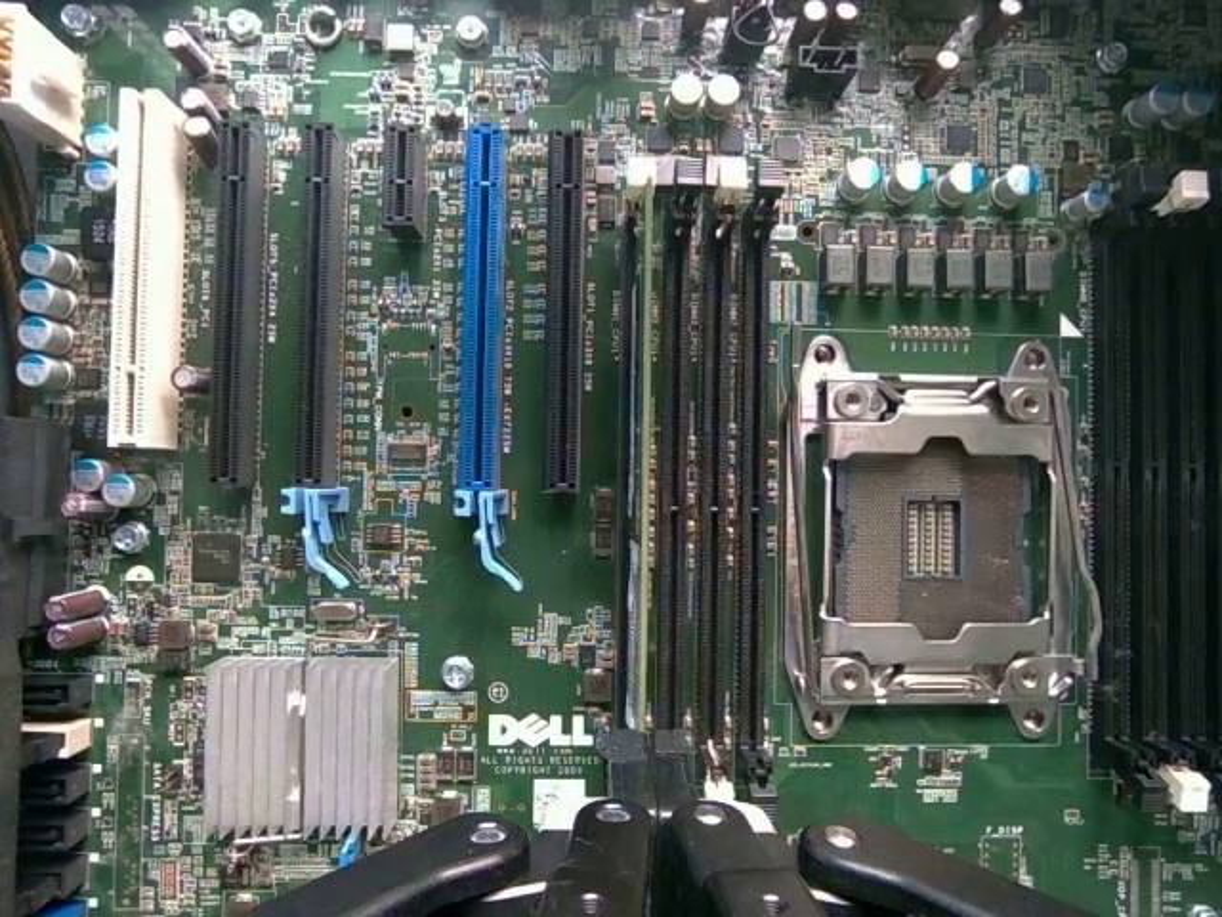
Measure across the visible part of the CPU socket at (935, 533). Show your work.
Actual size ≈ 8.3 cm
Endpoints: (935, 377), (935, 703)
Size in the image = 703 - 377 = 326 px
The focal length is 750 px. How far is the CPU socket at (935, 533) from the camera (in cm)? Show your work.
Depth = focal length × actual size / size in the image = 750 × 8.3 / 326 = 19.1 cm
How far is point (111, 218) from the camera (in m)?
0.19
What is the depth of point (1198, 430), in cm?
19.6
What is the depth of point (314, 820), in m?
0.18
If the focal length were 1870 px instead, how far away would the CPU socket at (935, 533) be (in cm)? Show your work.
Depth = focal length × actual size / size in the image = 1870 × 8.3 / 326 = 47.6 cm
